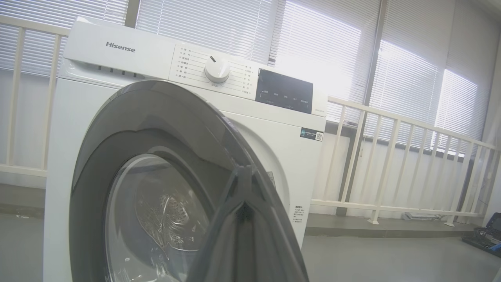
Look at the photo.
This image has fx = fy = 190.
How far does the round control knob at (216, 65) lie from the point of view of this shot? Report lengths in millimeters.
Around 399 millimeters
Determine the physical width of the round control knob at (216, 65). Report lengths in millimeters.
Around 51 millimeters
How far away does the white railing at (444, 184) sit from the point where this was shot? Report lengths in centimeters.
Around 155.6 centimeters
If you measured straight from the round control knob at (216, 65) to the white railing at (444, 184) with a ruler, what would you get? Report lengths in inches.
Around 84.3 inches
